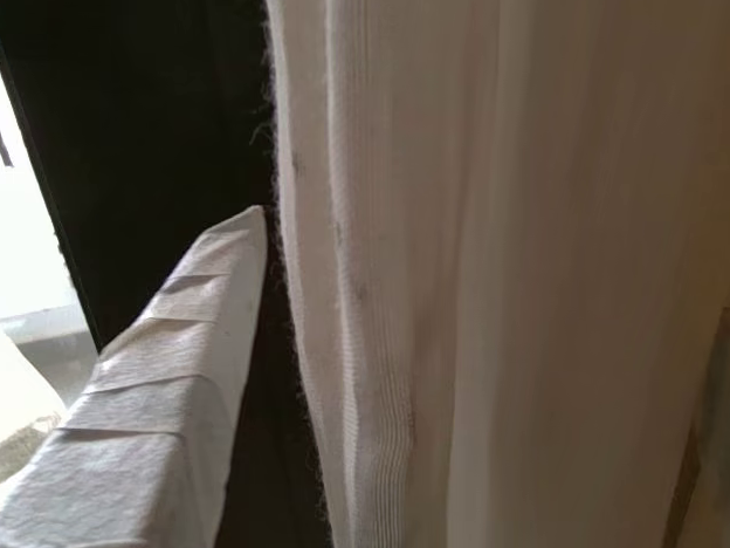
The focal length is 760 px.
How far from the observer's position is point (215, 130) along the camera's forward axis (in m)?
0.359

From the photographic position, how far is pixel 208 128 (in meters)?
0.358

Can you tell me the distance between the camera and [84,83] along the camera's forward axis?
33.3cm

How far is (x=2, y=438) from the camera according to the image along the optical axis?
1.380 m

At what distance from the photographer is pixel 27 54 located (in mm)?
321

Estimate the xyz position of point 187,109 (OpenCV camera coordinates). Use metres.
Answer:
(-0.080, -0.075, 0.351)

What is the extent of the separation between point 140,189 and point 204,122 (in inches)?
1.73

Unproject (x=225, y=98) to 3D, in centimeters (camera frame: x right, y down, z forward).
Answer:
(-6.4, -8.0, 35.3)

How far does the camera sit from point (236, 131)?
1.187 ft

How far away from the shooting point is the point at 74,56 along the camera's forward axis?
0.327m

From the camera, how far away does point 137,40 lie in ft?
1.084

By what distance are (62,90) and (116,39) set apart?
0.032 m

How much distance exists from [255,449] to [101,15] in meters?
0.259

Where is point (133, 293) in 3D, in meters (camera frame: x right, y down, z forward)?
(-0.116, 0.010, 0.389)

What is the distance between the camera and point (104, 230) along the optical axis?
0.369m
